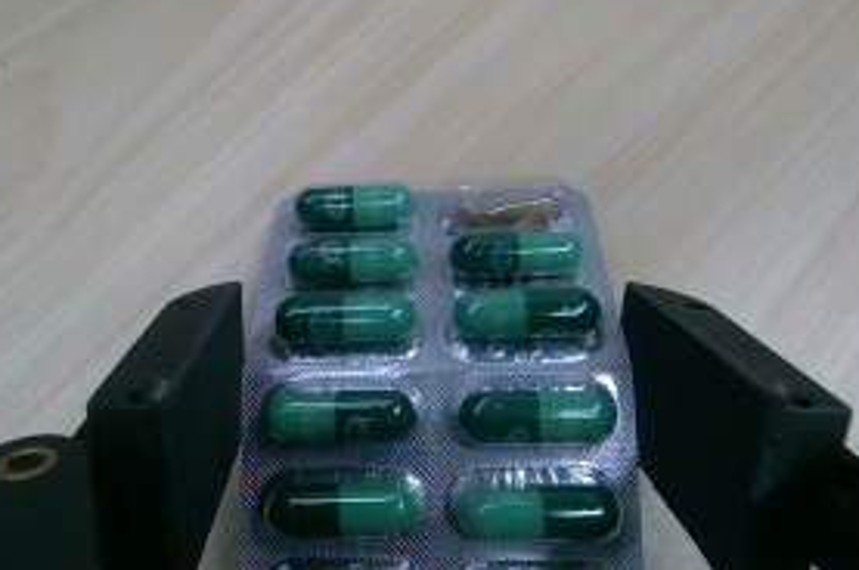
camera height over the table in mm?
118
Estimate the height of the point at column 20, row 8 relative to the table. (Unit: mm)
0
